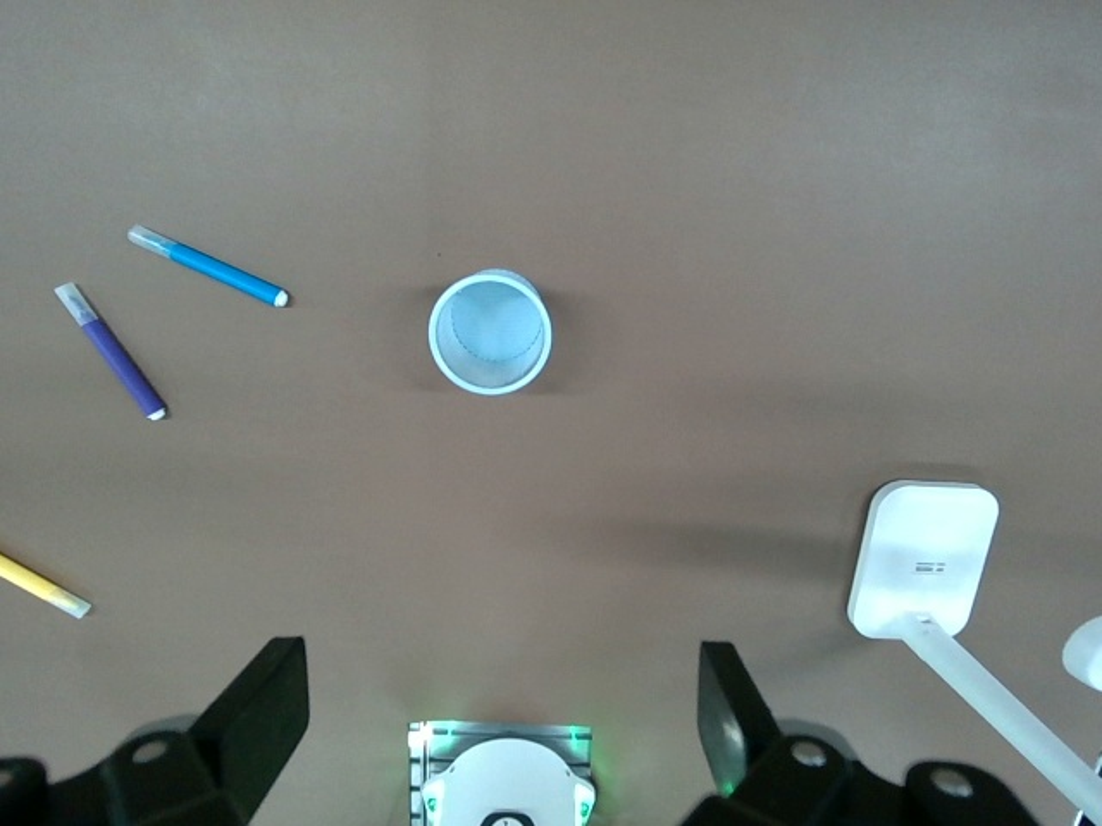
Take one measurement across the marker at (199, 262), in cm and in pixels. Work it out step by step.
Physical size ≈ 13.9 cm
Opposite edges: (129, 230), (286, 301)
Size in pixels = √((286 − 129)² + (301 − 230)²) = 172 px
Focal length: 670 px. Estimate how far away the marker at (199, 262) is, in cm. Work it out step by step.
Distance from the camera = focal length × physical size ÷ size in pixels = 670 × 13.9 ÷ 172 = 54.1 cm
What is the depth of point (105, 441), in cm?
60.6
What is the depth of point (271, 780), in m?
0.128
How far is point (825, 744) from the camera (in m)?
0.107
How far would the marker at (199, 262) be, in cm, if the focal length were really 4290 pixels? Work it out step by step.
Distance from the camera = focal length × physical size ÷ size in pixels = 4290 × 13.9 ÷ 172 = 346.7 cm
